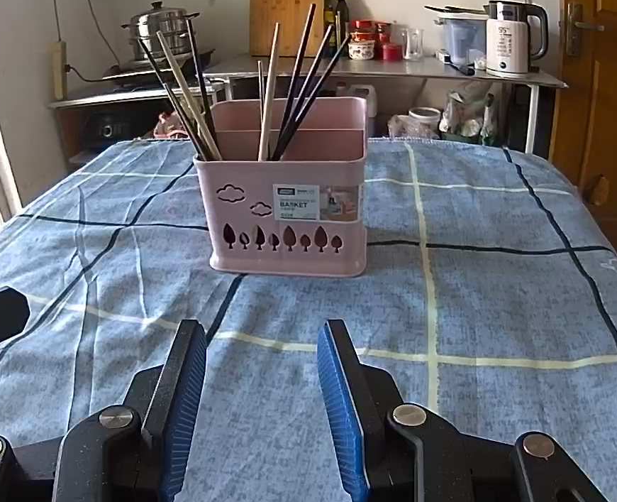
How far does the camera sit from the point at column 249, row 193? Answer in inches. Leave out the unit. 14.3
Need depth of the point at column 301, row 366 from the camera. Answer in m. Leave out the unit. 0.300
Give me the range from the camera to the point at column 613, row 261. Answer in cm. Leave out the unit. 37.0
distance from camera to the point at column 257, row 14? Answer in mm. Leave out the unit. 1548
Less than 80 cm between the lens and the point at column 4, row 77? no
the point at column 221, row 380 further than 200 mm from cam yes
